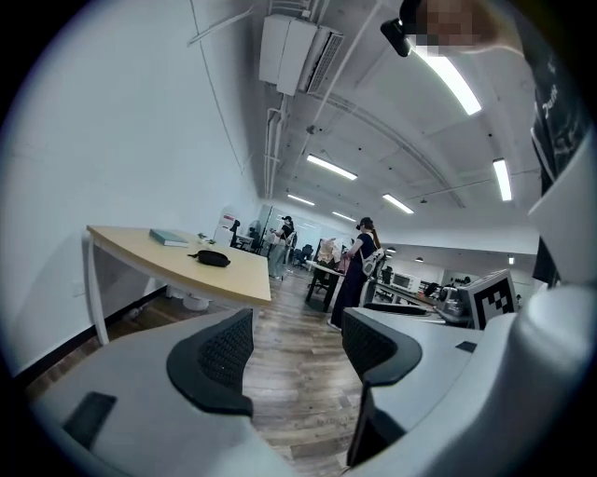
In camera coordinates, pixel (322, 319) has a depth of 2.05 m.
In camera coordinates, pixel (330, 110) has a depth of 2.25 m.
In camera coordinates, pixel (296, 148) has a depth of 4.00 m.
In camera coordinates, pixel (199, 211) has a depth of 1.70 m.
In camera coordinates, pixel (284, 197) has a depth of 5.77 m.
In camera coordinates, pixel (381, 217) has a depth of 6.19 m.
